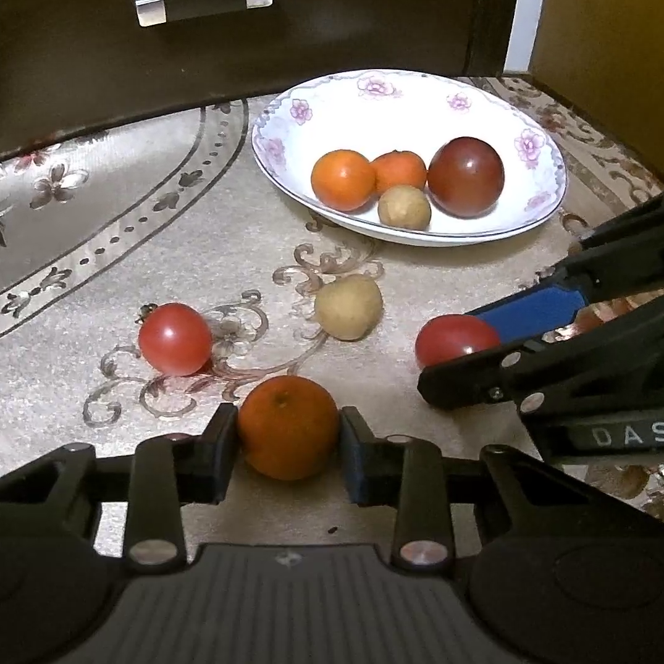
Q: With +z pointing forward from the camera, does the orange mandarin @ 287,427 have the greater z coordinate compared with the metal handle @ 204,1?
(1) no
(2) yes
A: 1
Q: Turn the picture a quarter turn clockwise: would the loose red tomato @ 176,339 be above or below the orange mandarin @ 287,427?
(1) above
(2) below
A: 1
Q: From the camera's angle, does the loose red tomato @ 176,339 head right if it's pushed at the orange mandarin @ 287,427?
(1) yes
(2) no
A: 1
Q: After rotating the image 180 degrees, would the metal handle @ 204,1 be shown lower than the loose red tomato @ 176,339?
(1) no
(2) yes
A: 2
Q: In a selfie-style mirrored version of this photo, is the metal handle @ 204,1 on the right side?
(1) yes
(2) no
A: 1
